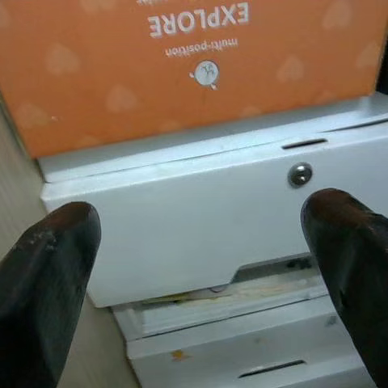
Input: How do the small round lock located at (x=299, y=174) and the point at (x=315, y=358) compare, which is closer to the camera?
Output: The small round lock located at (x=299, y=174)
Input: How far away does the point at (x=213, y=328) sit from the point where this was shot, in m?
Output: About 0.43 m
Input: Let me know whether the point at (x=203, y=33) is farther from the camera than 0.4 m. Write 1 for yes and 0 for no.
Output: 0
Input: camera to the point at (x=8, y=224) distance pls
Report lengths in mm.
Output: About 202 mm
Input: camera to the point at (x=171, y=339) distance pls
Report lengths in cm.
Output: About 43 cm
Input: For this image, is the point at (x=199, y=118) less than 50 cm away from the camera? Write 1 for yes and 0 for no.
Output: 1
